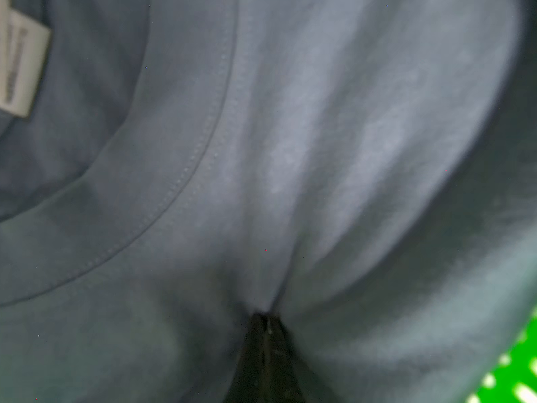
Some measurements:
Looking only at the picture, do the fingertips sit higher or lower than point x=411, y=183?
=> In the picture, the fingertips appear lower than point x=411, y=183.
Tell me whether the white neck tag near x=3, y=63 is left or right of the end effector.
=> I'm going with left.
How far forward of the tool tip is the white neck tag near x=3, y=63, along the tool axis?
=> I'd say 25 mm.
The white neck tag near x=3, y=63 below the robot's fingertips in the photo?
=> No.
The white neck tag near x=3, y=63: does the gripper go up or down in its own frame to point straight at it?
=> It's up in the gripper's frame.
